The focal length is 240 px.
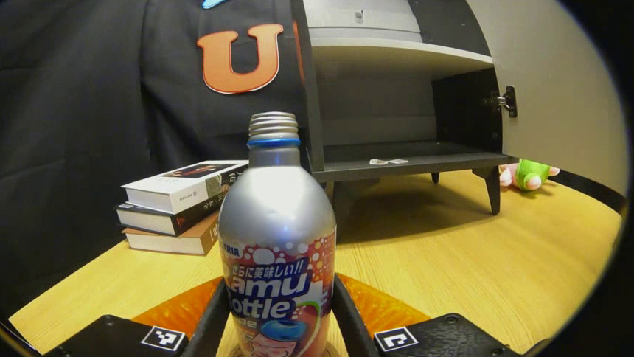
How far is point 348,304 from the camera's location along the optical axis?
0.099 metres

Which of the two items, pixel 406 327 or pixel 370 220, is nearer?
pixel 406 327

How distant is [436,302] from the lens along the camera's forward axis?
20.9cm

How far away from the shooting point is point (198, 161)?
2.369 feet

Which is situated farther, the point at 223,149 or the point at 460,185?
the point at 223,149

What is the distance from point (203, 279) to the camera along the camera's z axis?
0.258 metres

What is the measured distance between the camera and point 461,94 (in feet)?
1.386

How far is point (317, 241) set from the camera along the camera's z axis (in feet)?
0.312

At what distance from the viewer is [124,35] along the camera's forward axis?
47.1 centimetres

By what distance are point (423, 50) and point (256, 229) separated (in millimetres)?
353

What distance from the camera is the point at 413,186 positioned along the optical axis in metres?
0.604

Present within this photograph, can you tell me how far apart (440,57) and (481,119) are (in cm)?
17.5

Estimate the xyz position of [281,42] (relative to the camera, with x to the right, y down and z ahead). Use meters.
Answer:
(-0.103, -0.514, 0.657)

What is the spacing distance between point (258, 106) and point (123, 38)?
0.620 m

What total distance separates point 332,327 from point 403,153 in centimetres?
33.3

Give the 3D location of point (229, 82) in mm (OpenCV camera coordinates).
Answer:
(-276, -359, 672)

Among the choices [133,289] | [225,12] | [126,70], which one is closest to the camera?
[133,289]

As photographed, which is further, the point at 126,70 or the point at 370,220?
the point at 126,70

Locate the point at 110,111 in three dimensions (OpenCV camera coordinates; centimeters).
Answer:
(-64.0, -24.6, 49.8)

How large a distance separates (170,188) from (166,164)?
0.519 m

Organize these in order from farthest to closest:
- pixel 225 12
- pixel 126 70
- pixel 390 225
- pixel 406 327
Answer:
pixel 225 12 > pixel 126 70 > pixel 390 225 > pixel 406 327

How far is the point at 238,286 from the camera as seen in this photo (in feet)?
0.298
